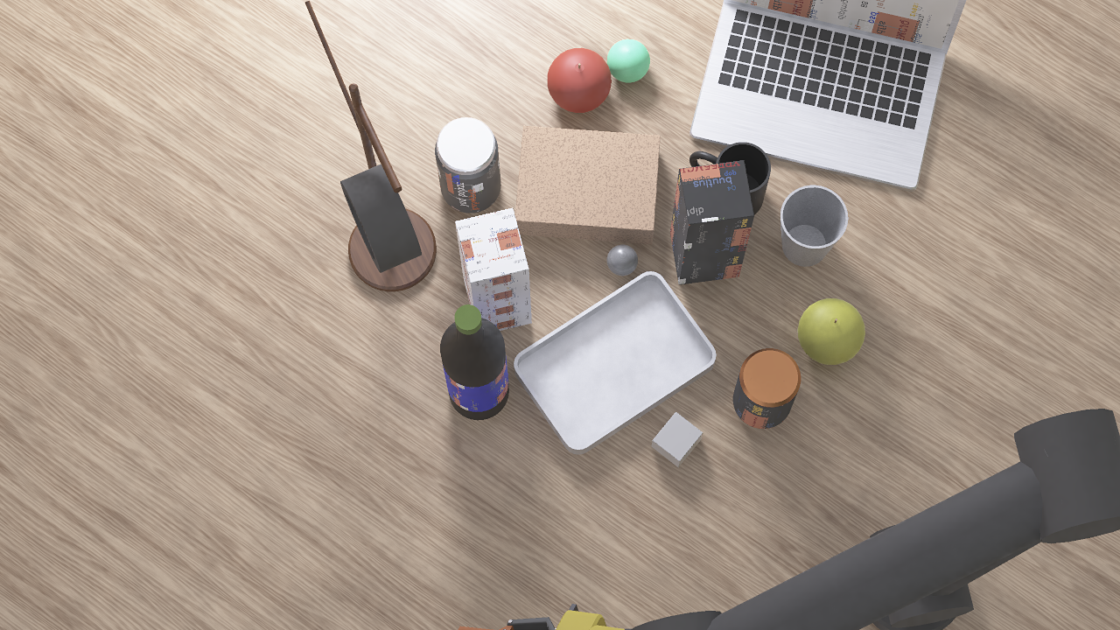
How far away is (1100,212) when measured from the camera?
260.2cm

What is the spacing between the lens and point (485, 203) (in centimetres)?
258.0

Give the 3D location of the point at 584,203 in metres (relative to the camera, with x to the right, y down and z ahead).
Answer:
(0.031, -0.141, 2.554)

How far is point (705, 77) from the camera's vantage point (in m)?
2.650

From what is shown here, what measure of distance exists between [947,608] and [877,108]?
692 millimetres

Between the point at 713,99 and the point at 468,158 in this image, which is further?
the point at 713,99

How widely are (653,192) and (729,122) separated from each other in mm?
157

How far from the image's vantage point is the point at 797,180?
2617 mm

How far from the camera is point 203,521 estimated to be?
8.138ft

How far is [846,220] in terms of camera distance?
8.170 ft

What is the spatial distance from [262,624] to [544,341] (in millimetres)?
490

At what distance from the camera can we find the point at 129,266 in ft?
8.475

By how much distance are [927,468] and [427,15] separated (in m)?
0.888

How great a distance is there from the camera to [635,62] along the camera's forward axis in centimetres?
261.3

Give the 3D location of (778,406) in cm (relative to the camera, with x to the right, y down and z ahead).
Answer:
(26.2, 11.0, 241.4)
